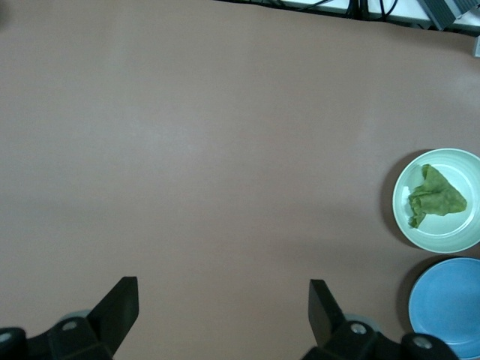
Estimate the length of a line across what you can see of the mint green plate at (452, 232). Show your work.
True size ~ 19.5 cm
Opposite edges: (436, 150), (436, 252)
Size in pixels = 252 - 150 = 102 px
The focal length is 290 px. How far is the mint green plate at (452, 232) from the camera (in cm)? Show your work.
Depth = focal length * true size / size in pixels = 290 * 19.5 / 102 = 55.4 cm
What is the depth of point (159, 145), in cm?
58.3
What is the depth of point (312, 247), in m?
0.579
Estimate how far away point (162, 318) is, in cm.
59.1
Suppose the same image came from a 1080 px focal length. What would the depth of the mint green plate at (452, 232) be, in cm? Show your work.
Depth = focal length * true size / size in pixels = 1080 * 19.5 / 102 = 206.5 cm
